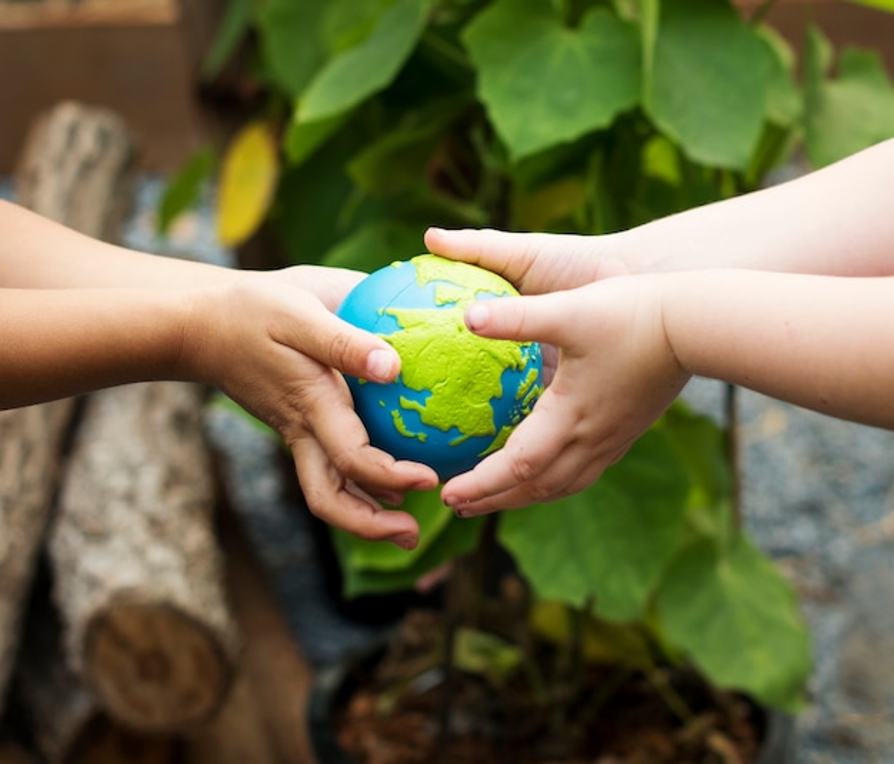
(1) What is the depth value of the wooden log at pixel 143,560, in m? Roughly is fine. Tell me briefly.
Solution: About 1.03 m from the camera.
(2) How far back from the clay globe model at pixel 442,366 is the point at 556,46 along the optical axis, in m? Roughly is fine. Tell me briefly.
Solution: Roughly 0.15 m farther from the camera.
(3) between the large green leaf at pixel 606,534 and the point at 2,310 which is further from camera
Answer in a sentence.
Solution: I think the large green leaf at pixel 606,534.
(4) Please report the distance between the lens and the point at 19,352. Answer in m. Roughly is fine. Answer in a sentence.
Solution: The camera is 0.65 m from the point at 19,352.
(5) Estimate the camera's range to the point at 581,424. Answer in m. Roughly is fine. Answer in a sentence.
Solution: It's roughly 0.64 m from the lens.
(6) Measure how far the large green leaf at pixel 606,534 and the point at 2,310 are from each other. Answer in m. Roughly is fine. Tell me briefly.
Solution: Best guess: 0.29 m.
